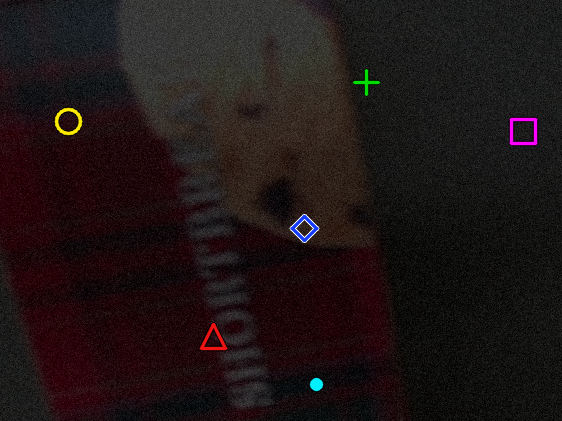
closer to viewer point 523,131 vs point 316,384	point 316,384
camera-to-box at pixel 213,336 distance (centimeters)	8.4
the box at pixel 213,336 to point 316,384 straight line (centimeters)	1.3
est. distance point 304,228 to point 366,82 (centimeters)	8.2
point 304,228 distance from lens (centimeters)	8.2
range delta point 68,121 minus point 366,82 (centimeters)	-7.5
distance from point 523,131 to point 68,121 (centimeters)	10.5
